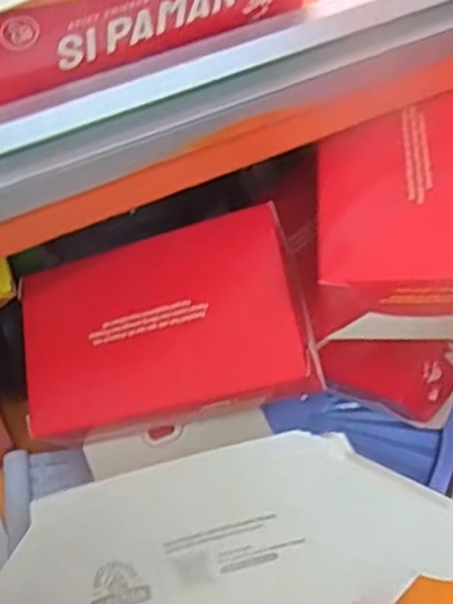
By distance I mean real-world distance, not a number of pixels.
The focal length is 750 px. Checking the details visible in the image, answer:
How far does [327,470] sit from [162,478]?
0.101m

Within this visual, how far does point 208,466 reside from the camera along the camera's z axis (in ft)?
1.497

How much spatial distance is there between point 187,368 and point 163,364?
1.5 cm

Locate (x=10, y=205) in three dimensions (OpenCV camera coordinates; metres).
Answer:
(-0.103, -0.046, 0.350)

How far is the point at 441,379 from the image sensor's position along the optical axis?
21.73 inches

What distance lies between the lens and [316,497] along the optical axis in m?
0.469

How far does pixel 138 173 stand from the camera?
381mm

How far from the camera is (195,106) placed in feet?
1.213

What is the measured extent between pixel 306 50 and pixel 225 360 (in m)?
0.180

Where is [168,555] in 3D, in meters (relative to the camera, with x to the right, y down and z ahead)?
(-0.036, 0.155, 0.465)

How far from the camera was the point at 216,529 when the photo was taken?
18.27 inches

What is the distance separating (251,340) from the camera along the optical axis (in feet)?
1.447

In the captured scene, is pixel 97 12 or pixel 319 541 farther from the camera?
pixel 319 541

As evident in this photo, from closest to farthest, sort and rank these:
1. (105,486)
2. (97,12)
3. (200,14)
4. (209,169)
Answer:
(97,12), (200,14), (209,169), (105,486)

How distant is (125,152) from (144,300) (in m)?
0.126

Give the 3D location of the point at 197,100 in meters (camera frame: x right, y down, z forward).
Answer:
(-0.015, -0.100, 0.369)

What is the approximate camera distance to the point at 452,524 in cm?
48.2

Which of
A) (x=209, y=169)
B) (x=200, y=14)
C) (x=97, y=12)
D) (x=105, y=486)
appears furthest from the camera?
(x=105, y=486)

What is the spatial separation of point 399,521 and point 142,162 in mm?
275

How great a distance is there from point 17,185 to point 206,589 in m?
0.279

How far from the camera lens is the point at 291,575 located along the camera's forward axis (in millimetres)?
476

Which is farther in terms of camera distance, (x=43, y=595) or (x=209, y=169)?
(x=43, y=595)

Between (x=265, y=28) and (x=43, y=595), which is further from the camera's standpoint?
(x=43, y=595)
